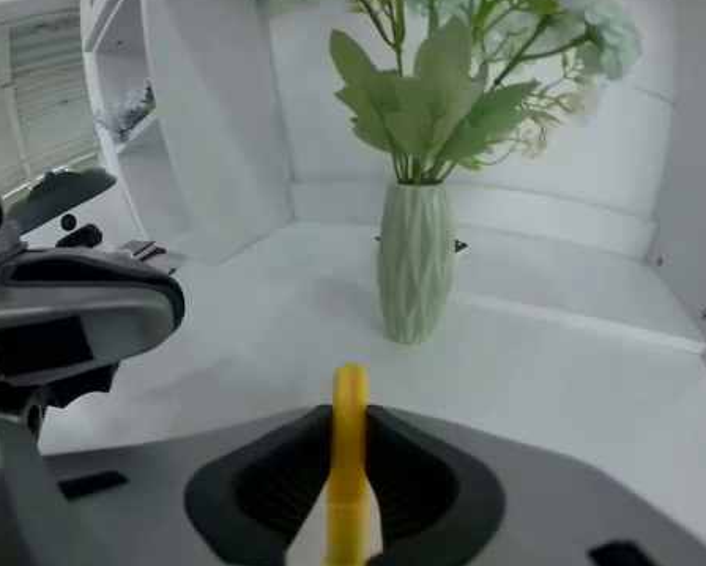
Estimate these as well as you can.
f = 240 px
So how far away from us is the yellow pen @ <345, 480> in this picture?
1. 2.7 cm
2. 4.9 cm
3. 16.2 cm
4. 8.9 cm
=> 4
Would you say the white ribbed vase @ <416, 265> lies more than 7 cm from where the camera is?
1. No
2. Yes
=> 2
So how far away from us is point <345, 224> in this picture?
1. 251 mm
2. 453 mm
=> 2
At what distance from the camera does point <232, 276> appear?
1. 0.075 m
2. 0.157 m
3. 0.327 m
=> 3
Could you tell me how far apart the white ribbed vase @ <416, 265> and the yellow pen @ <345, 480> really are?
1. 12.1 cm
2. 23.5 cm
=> 1
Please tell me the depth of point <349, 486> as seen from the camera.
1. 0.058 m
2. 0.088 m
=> 2
